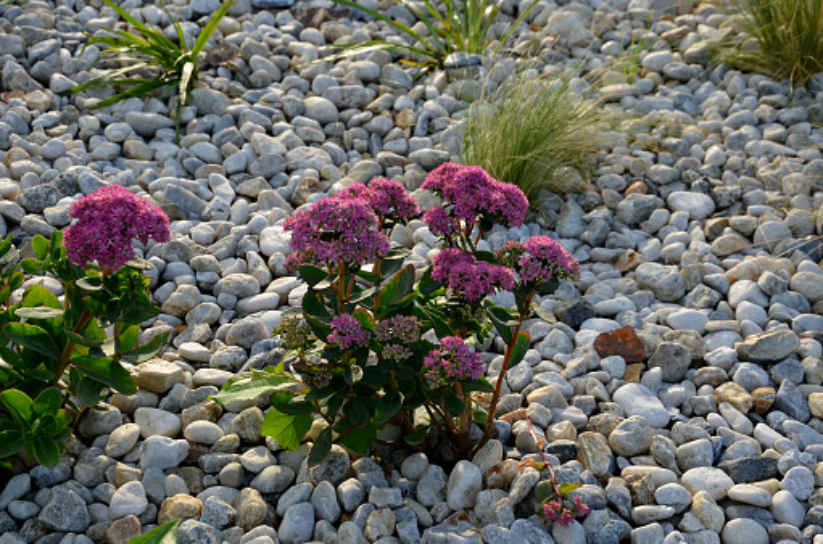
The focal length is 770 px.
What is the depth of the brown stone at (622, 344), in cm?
260.7
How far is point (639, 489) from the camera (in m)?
2.092
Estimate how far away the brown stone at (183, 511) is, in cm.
197.8
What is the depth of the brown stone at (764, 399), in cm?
241.2
